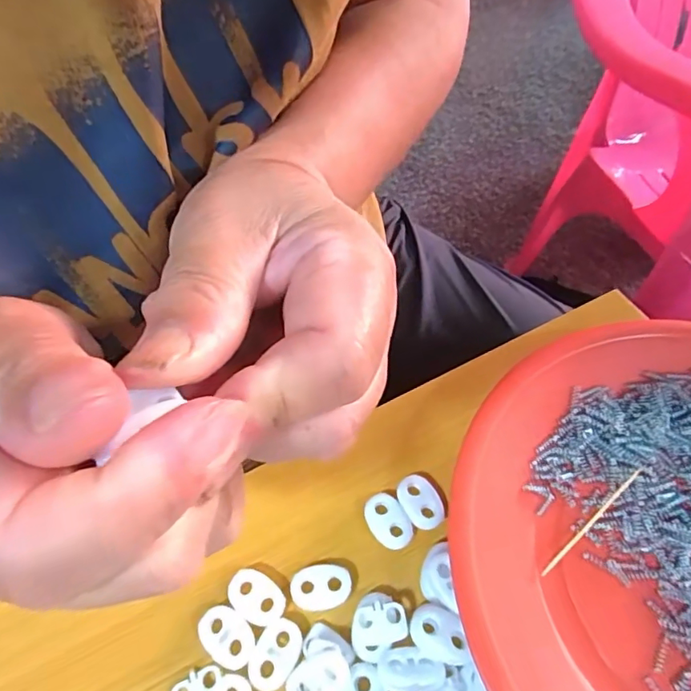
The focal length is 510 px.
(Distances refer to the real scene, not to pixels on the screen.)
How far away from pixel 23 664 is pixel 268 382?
0.17 m

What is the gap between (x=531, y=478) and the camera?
0.21 meters

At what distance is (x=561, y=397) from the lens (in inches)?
8.73

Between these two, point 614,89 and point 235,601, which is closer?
point 235,601

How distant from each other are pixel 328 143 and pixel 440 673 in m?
0.19

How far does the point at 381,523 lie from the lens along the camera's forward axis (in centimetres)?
20.3

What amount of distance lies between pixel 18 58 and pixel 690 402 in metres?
0.28

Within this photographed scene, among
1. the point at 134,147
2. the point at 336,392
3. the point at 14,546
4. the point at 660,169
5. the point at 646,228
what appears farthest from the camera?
the point at 660,169

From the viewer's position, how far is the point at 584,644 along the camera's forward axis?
0.593ft

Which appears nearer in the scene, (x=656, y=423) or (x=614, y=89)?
(x=656, y=423)

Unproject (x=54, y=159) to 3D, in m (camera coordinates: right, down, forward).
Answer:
(-0.094, -0.060, 0.166)

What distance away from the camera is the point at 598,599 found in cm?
18.7

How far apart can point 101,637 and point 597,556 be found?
0.19 meters

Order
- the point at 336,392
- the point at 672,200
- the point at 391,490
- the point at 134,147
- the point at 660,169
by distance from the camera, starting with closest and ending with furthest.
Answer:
the point at 336,392 < the point at 134,147 < the point at 391,490 < the point at 672,200 < the point at 660,169

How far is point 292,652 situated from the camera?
180 millimetres

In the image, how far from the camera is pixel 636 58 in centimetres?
50.6

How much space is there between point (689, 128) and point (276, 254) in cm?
51.9

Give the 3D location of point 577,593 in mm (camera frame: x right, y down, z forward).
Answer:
(85, 91, 189)

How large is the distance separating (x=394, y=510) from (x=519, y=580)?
0.169ft

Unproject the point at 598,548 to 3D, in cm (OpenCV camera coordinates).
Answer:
(9.6, 7.7, 19.5)

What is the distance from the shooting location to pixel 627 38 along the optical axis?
52.7 cm

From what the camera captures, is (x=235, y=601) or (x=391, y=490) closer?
(x=235, y=601)

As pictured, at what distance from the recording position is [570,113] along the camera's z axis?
4.077 feet
